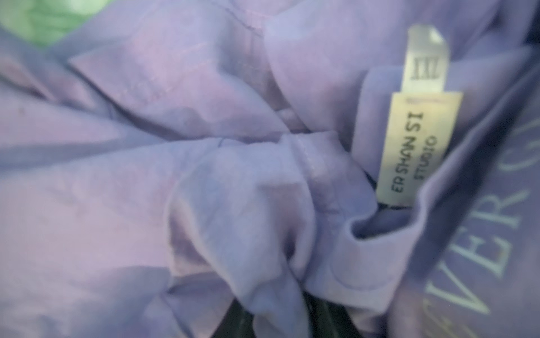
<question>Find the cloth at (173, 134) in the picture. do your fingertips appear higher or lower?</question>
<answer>Lower</answer>
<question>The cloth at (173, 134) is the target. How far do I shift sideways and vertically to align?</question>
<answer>Left: 5 cm, up: 6 cm</answer>
